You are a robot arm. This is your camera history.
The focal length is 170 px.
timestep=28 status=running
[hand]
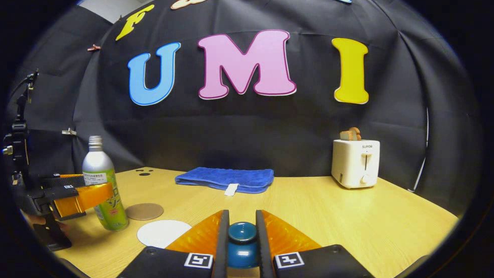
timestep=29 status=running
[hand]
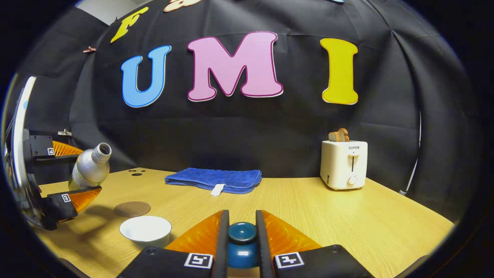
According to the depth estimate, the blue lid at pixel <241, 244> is 0.094 meters from the camera.
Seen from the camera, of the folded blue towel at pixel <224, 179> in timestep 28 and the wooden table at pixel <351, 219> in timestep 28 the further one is the folded blue towel.
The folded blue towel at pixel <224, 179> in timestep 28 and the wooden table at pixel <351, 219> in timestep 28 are 0.439 meters apart.
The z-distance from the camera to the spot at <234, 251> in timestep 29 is 0.088 meters.
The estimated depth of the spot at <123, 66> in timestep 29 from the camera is 0.599 meters.
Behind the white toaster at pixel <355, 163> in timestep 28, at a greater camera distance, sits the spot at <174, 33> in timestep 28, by 0.180 meters.
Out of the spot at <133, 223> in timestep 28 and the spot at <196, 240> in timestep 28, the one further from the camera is the spot at <133, 223> in timestep 28.
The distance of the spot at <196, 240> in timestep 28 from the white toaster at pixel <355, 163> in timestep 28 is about 0.453 meters.
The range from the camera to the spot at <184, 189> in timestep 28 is 0.504 meters.
